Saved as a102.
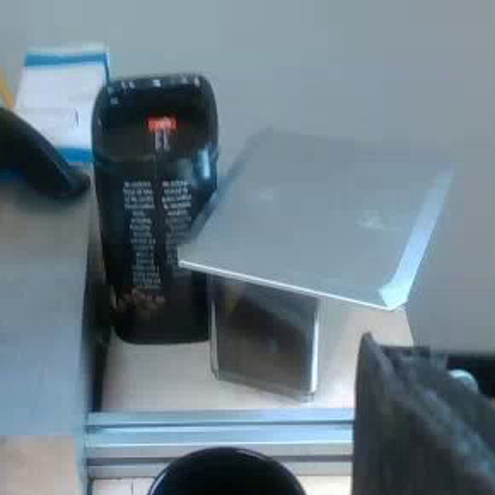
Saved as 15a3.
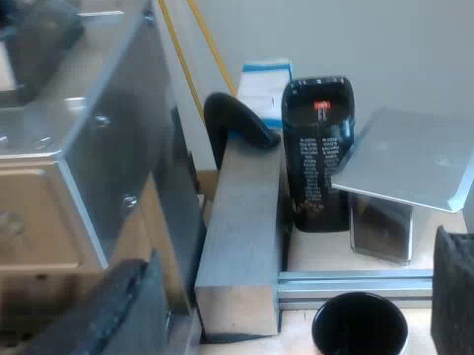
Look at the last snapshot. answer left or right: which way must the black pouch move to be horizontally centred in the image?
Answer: left
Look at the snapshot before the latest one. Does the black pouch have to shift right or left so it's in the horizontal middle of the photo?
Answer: right
